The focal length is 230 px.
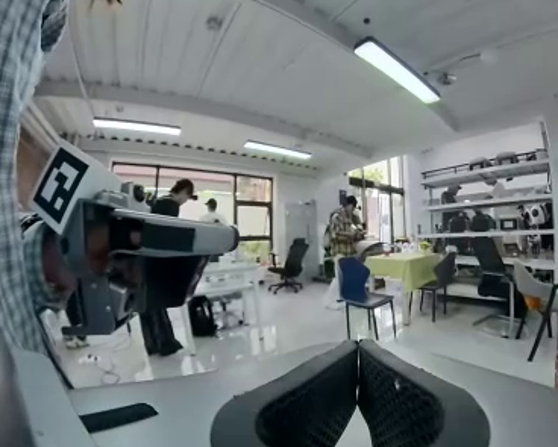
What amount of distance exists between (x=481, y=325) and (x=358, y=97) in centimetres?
309.2

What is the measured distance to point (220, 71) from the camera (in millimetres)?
2423

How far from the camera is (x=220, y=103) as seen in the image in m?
3.08

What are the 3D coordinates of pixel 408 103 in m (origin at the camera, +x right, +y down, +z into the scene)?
(1.611, -1.651, 2.530)

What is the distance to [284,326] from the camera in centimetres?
257.0

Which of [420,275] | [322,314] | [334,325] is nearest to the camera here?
[420,275]

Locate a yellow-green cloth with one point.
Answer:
(405, 265)

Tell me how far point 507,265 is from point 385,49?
8.153 feet

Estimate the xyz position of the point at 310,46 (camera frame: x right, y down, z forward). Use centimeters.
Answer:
(18.5, -169.4, 191.9)

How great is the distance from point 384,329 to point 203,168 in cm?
470.8

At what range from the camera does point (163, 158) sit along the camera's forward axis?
4.70 metres

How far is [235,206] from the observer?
539.6 cm

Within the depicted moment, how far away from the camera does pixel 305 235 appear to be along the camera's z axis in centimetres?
533.2

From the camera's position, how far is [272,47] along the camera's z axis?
6.556 ft

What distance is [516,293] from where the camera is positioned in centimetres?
121.5

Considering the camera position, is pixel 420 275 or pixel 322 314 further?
pixel 322 314

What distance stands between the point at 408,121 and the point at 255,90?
2.26 m

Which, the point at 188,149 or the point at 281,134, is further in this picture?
the point at 188,149
